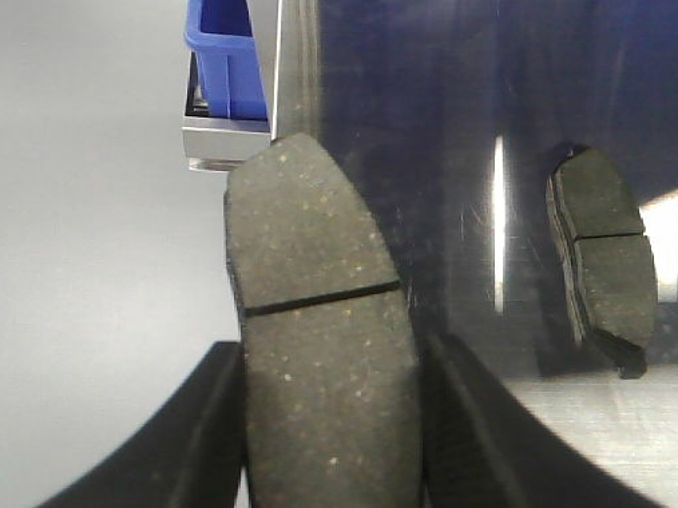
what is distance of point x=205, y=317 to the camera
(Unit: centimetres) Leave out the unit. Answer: 114.9
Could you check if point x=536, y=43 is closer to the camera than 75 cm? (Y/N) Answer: Y
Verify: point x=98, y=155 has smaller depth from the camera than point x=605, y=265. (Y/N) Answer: N
